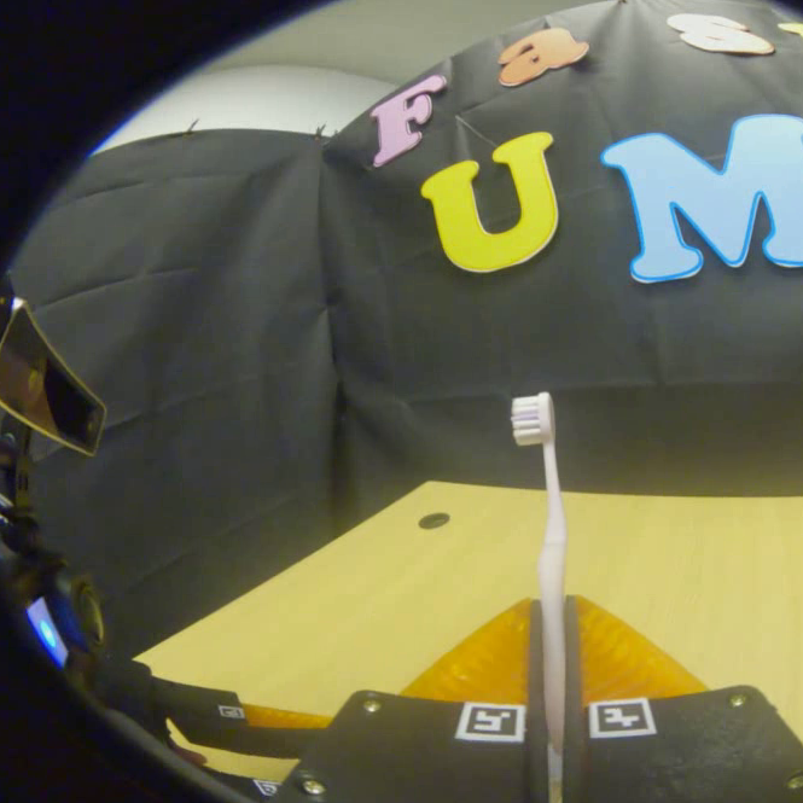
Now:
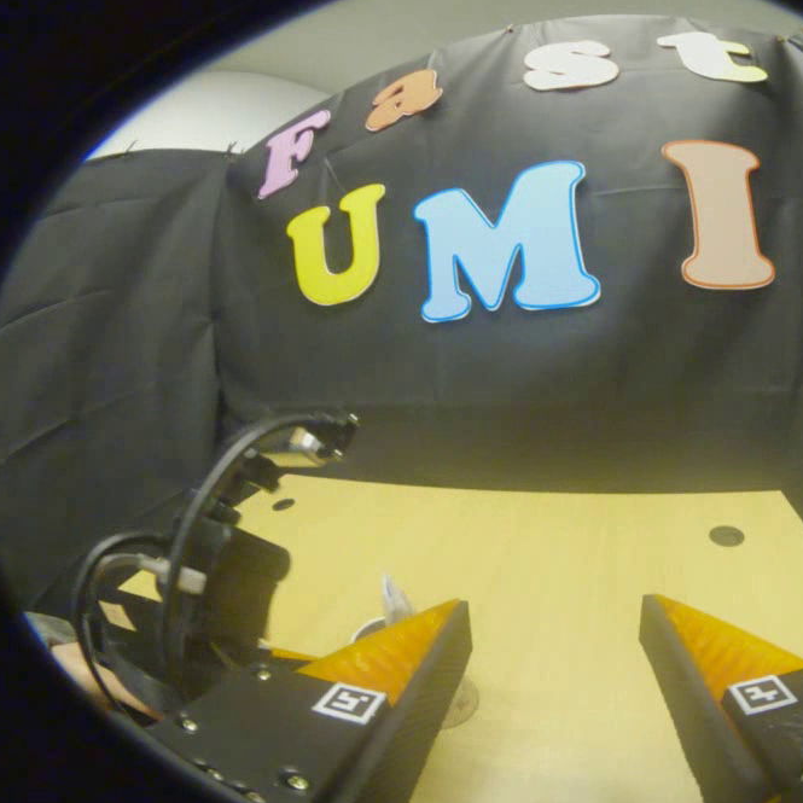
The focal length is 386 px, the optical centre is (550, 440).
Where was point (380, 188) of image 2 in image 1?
[547, 137]
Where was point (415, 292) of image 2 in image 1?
[615, 251]
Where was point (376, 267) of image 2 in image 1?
[554, 222]
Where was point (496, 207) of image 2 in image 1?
[717, 152]
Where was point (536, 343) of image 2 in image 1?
[795, 307]
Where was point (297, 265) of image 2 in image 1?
[440, 228]
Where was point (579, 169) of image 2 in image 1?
[802, 123]
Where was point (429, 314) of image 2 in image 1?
[642, 273]
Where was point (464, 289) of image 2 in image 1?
[691, 241]
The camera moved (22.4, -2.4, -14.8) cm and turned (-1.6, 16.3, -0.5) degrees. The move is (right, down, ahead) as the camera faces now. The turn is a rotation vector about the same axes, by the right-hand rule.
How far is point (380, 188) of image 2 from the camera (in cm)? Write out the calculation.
Match in image 1: (547, 137)
Lens distortion: too large to triangulate
Depth by eye ≈ 58.7 cm
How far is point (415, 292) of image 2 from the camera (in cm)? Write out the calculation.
Match in image 1: (615, 251)
Lens distortion: too large to triangulate
Depth by eye ≈ 66.2 cm
